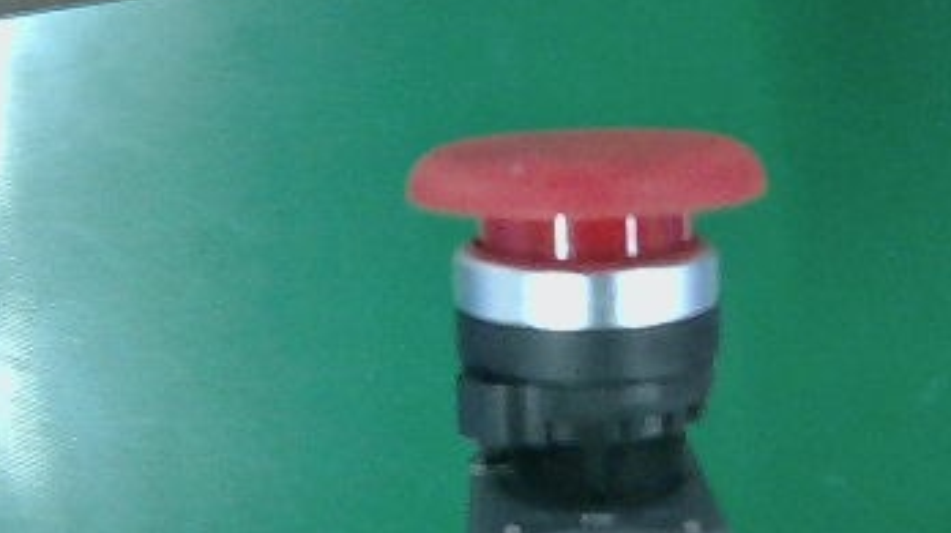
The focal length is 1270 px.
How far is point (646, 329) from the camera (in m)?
0.138
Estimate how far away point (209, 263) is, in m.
0.292
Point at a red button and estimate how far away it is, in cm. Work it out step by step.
Position in the image: (556, 195)
Edge pixels: (420, 205), (764, 190)
Apparent size = √((764 − 420)² + (205 − 190)²) = 344 px
True size ≈ 4.0 cm
Depth = focal length × true size / apparent size = 1270 × 4.0 / 344 = 14.8 cm
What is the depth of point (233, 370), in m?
0.294
